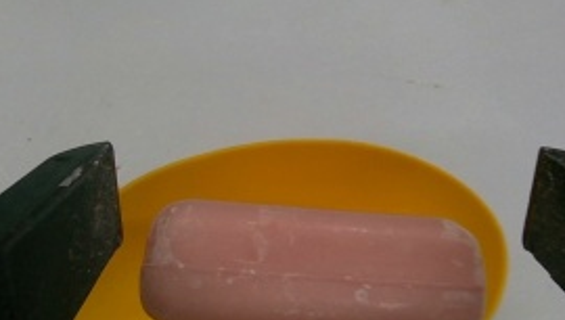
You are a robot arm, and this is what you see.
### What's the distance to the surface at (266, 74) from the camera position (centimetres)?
I'd say 22.9 centimetres.

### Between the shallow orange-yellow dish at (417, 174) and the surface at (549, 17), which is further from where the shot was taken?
The surface at (549, 17), by depth.

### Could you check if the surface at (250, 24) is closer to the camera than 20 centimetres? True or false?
false

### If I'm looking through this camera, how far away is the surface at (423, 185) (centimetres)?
Depth: 14.4 centimetres.

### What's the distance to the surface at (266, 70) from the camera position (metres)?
Close to 0.230 metres.

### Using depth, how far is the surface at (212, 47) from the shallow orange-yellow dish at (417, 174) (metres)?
0.138 metres

